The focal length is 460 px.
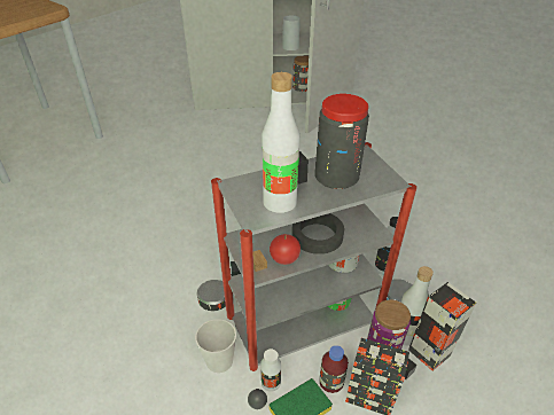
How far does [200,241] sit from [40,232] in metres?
0.490

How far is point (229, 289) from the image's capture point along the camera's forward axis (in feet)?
3.491

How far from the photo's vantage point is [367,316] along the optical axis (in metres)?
1.134

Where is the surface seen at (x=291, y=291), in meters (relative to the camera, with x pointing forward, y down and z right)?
(1.020, 0.192, 0.035)

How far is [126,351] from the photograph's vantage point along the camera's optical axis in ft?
3.481

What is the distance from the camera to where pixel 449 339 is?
953 millimetres

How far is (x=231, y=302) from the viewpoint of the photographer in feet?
3.586

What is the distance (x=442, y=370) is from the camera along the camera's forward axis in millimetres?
1024

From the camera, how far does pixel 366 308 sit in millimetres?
1153

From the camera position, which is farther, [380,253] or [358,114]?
[380,253]

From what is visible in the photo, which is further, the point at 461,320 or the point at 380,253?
the point at 380,253

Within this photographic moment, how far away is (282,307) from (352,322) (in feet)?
0.764

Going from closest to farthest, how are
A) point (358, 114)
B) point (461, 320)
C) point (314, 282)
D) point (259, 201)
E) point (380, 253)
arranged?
point (358, 114) → point (259, 201) → point (461, 320) → point (314, 282) → point (380, 253)

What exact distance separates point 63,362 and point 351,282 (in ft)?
2.282

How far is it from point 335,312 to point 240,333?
0.812 feet

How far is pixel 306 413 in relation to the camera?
3.006 ft

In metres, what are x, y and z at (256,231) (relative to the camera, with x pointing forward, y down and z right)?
(0.771, 0.041, -0.034)
